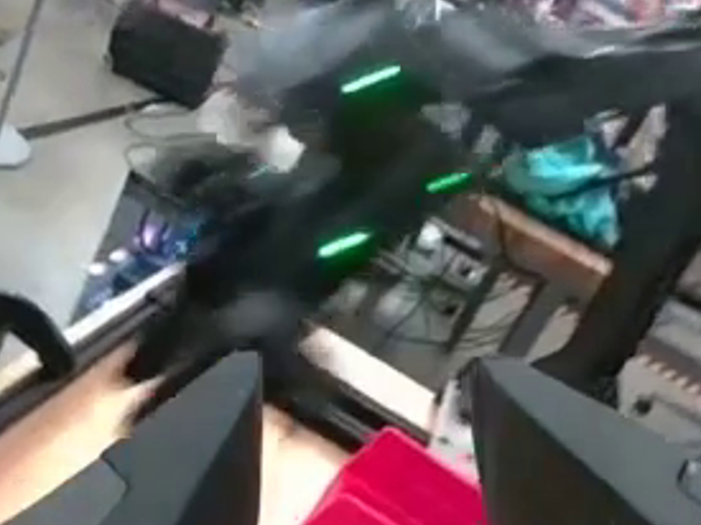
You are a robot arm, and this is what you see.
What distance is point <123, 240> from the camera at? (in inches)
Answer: Around 78.9 in.
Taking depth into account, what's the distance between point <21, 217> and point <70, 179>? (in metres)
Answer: Around 0.426 m.
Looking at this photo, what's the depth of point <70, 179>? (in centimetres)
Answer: Around 297.6 cm.
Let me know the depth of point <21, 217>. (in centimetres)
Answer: Around 258.3 cm.
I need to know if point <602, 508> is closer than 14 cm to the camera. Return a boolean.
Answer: True
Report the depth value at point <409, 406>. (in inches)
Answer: Around 33.5 in.
